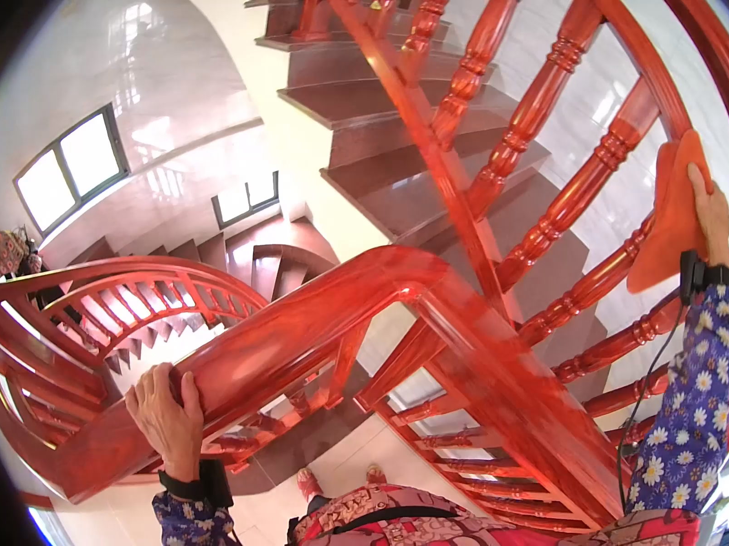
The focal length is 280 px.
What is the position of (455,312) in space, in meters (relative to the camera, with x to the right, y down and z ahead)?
(0.139, 0.061, 0.411)

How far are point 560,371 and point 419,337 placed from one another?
34.1 centimetres

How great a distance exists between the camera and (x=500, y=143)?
1.349ft

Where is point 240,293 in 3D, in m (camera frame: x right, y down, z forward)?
(-1.152, 0.181, 2.411)

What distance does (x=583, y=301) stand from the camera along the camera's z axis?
0.393 m

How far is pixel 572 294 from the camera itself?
41.8 centimetres

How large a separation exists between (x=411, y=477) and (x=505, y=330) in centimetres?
100.8

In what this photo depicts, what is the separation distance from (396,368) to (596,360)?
0.474 m

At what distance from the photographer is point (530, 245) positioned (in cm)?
45.0

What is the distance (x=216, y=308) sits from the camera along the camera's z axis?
8.227ft

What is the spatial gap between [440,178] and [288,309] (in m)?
0.388

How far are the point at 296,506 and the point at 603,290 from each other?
122.9cm

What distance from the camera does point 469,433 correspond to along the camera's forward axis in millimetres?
597

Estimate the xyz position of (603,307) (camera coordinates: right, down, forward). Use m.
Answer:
(1.460, 0.210, 1.251)

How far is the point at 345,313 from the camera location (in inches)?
15.10

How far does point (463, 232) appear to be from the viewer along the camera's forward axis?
547 mm

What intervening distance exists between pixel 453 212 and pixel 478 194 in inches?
2.72

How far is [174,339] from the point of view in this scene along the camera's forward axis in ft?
6.477
